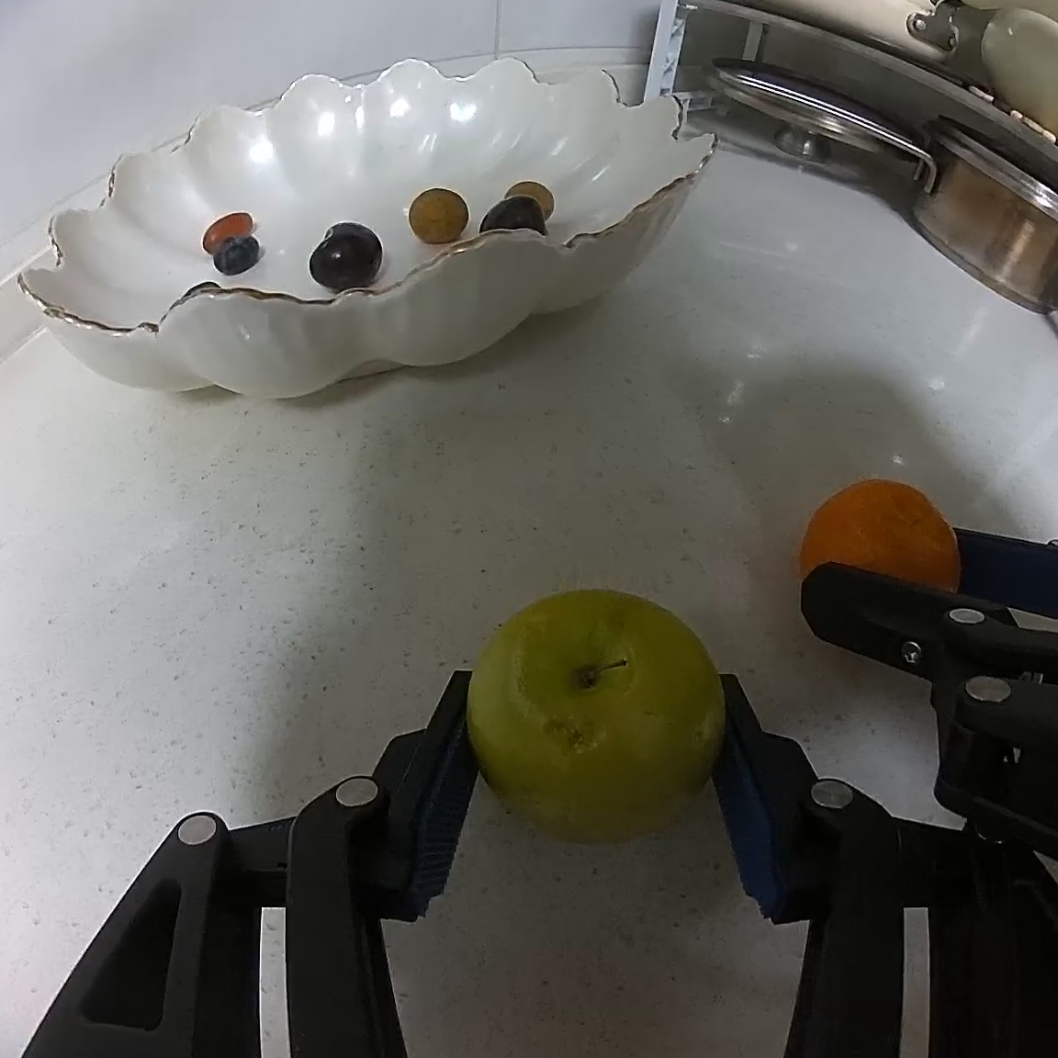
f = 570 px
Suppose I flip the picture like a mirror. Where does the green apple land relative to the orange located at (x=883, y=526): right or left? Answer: Right.
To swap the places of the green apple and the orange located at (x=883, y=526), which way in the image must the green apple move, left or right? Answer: Right.
